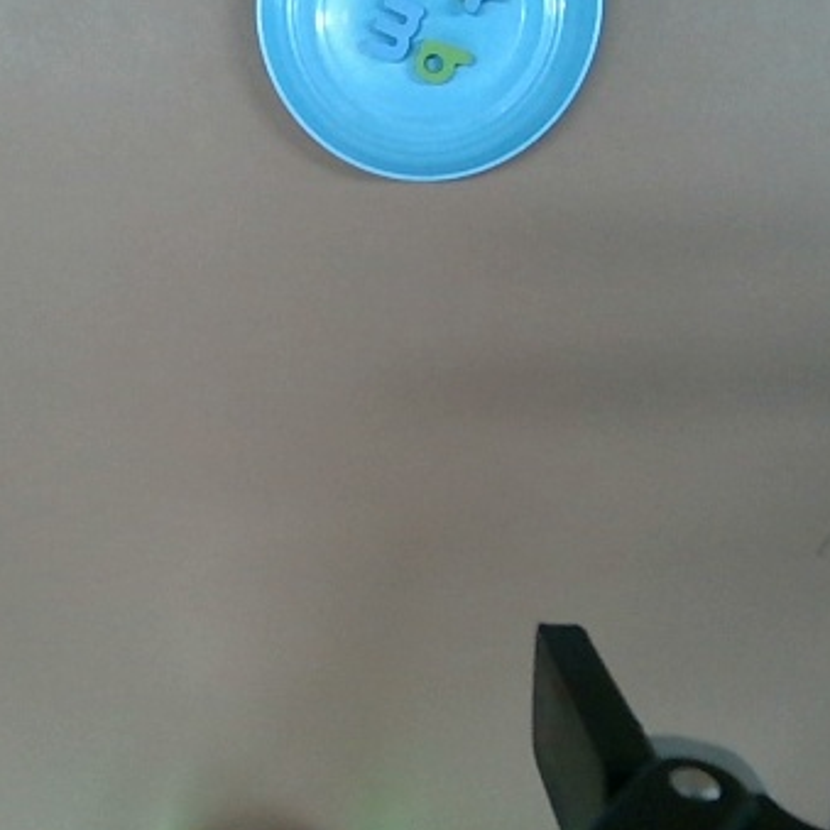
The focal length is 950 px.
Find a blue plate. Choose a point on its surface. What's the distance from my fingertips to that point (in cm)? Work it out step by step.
Where the fingertips would meet: pixel (254, 677), depth ≈ 16.4 cm
Blue plate: pixel (356, 113), depth ≈ 57.9 cm
Ahead = object depth − fingertip depth = 57.9 − 16.4 = 41.5 cm
Right of the fingertips ≈ 3.6 cm
Down from the fingertips ≈ -18.7 cm
Distance = √(ahead² + right² + down²) = √(41.5² + 3.6² + (-18.7)²) = 45.7 cm
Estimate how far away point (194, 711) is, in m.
0.681
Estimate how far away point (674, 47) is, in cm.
57.3
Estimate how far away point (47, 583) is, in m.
0.662
